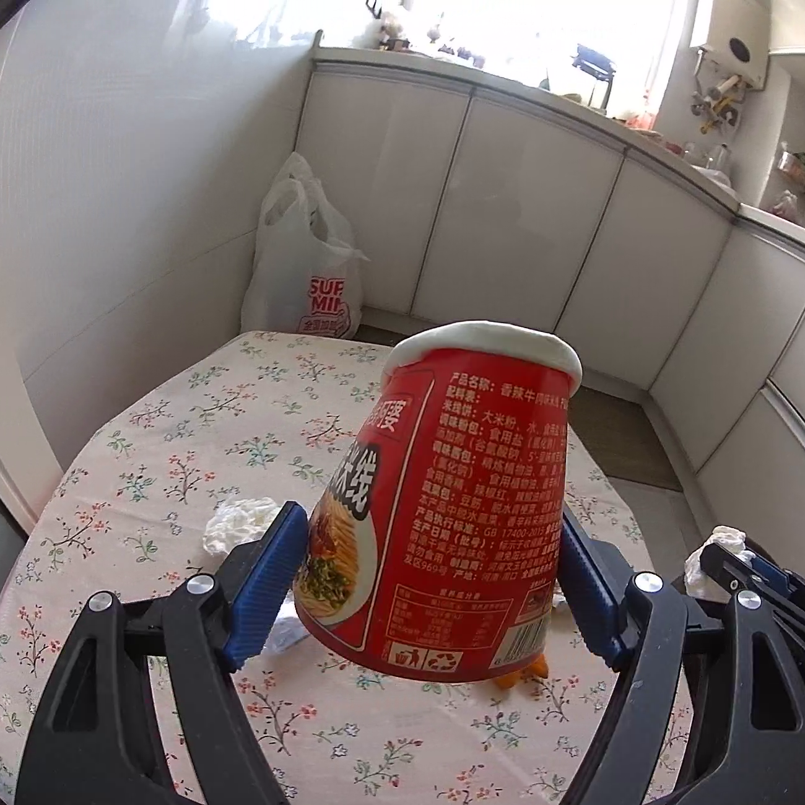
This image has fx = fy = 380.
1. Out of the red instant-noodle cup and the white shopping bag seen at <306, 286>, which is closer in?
the red instant-noodle cup
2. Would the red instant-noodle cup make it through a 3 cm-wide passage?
no
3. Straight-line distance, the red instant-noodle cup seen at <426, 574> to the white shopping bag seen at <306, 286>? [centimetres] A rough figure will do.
82 cm
